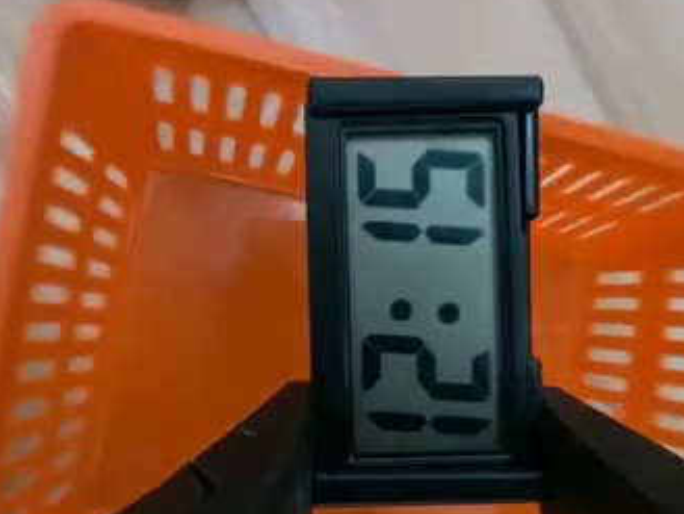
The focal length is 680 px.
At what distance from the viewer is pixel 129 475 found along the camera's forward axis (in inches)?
6.37

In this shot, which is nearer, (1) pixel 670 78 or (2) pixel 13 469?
(2) pixel 13 469

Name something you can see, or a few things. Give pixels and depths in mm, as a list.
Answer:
- orange basket [111,338]: 161 mm
- small black digital clock [421,286]: 95 mm

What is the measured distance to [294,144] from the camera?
14.9cm

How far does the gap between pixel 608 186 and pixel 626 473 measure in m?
0.090

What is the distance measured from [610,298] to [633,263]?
0.45 inches

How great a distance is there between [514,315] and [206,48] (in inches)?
2.71

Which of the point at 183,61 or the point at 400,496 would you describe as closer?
the point at 400,496

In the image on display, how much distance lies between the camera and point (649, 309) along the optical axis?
0.165 m

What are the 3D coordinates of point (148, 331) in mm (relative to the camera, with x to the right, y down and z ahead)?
(-47, 18, 165)

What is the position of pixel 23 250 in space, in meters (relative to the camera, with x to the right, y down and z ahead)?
(-0.052, -0.001, 0.111)

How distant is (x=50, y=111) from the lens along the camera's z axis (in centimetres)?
11.5

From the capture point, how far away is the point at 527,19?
0.197 metres

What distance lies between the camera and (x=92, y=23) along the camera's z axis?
114 millimetres

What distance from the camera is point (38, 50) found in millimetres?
112

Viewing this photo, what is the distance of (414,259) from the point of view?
9.5cm

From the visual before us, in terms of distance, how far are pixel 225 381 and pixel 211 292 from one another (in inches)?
0.89

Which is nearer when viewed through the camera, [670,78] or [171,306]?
[171,306]
